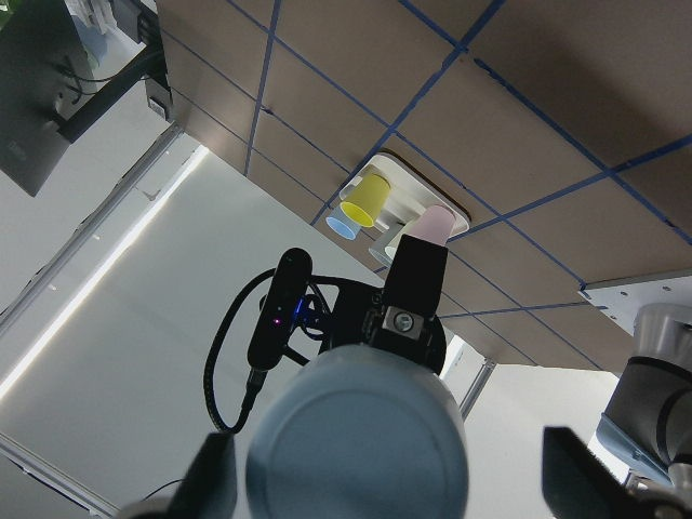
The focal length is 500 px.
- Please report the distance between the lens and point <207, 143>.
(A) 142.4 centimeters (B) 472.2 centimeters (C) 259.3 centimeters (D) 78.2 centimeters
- (A) 142.4 centimeters
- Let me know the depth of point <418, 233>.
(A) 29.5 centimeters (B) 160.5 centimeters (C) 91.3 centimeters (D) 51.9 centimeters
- (C) 91.3 centimeters
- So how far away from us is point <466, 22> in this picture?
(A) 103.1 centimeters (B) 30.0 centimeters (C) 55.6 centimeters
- (C) 55.6 centimeters
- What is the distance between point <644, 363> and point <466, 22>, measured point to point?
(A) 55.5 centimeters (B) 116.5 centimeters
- (A) 55.5 centimeters
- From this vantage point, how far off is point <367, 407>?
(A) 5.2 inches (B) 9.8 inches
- (A) 5.2 inches
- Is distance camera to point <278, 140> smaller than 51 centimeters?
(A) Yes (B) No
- (B) No
